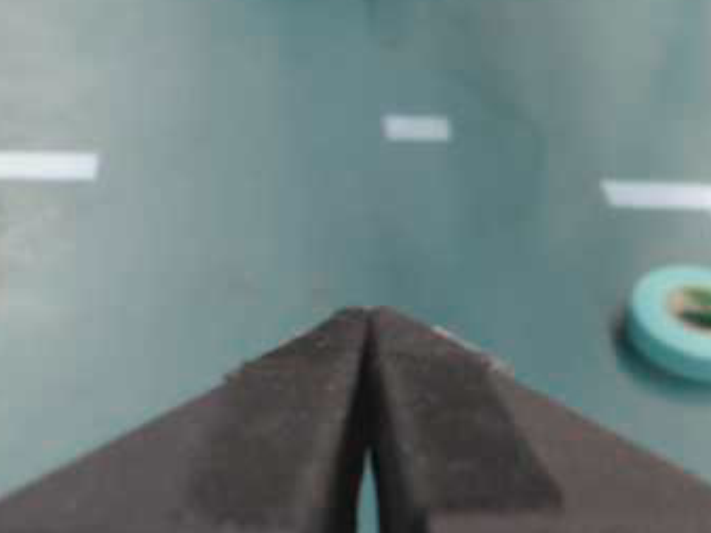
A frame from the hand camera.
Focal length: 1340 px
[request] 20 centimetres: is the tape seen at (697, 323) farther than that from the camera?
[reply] Yes.
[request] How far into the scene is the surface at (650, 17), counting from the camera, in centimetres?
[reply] 69 centimetres.
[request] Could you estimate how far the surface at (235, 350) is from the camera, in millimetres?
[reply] 474 millimetres.
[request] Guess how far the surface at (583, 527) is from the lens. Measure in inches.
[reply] 3 inches.
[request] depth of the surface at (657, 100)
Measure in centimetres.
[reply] 63 centimetres.
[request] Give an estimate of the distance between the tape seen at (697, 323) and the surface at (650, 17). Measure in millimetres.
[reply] 241 millimetres.
